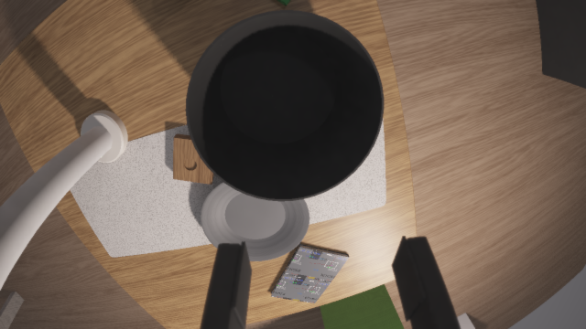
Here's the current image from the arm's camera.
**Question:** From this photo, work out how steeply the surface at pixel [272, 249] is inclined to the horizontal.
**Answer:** 29 deg

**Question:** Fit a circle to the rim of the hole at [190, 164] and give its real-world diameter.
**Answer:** 2.2 centimeters

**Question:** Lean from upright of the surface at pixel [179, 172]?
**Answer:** 90 deg

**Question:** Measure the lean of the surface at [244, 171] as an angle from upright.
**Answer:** 4 deg

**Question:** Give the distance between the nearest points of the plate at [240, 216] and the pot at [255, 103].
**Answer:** 4.3 centimeters

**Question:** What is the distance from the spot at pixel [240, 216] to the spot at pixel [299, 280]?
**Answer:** 21.8 centimeters

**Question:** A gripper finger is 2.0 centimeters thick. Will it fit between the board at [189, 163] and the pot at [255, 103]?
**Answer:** Yes

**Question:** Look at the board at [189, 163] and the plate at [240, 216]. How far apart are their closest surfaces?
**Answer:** 0.9 centimeters

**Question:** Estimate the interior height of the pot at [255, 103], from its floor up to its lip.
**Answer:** 13.9 centimeters

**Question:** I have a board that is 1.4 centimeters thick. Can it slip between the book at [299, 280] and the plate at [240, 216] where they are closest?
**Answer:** Yes

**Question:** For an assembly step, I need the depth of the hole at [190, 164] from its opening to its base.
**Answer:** 0.3 centimeters

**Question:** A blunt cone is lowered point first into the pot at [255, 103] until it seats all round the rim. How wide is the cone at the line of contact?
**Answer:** 20.3 centimeters

